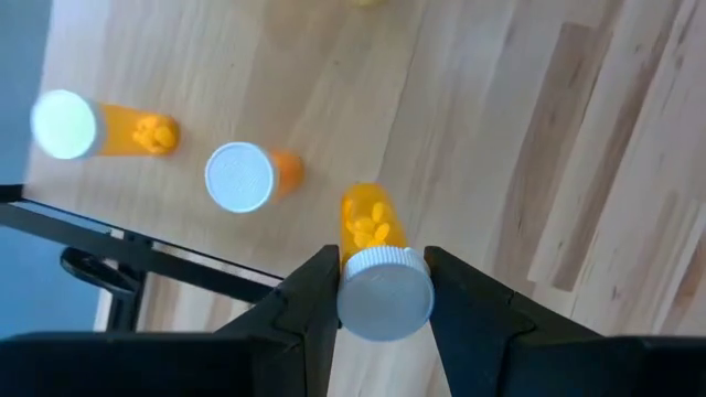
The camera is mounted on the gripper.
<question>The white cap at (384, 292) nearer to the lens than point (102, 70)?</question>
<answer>yep</answer>
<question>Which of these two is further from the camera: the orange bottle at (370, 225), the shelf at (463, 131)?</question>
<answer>My answer is the shelf.</answer>
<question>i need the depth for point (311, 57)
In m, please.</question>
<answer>Maybe 0.183 m.</answer>
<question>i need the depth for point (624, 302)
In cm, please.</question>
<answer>Somewhere near 33.2 cm.</answer>
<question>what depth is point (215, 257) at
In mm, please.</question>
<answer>The depth is 201 mm.</answer>
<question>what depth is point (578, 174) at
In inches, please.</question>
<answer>12.6 in.</answer>
